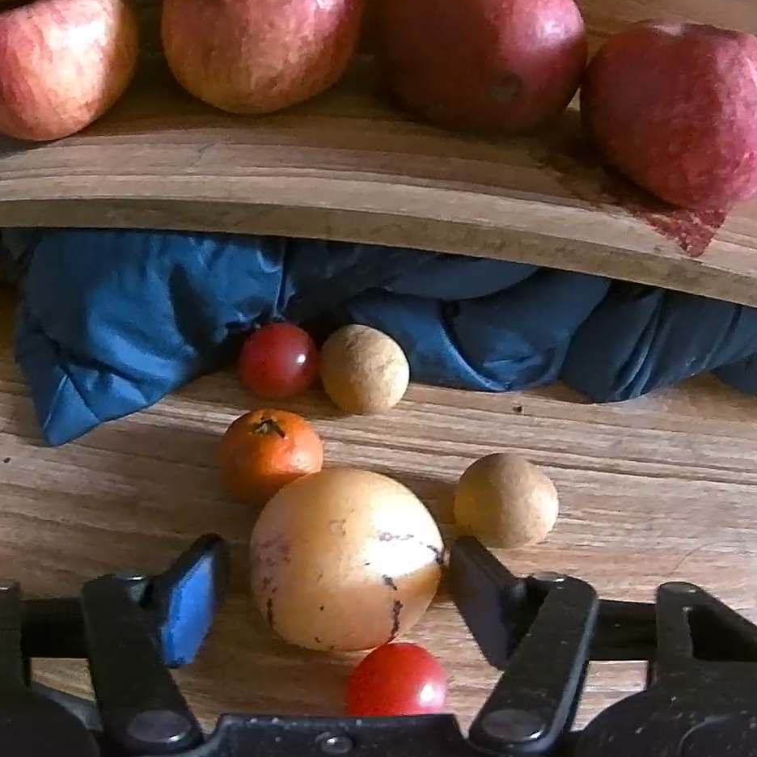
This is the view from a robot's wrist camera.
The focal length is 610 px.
1. I'd like to know which is nearer the camera: the cherry tomato or the dark blue padded jacket.
a) the cherry tomato
b) the dark blue padded jacket
a
2. Is the round yellow melon small enough across to fit a 9 cm opening?
a) Yes
b) No
a
3. Depth check: which is nearer the camera, the round yellow melon or the raised wooden shelf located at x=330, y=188?
a) the round yellow melon
b) the raised wooden shelf
a
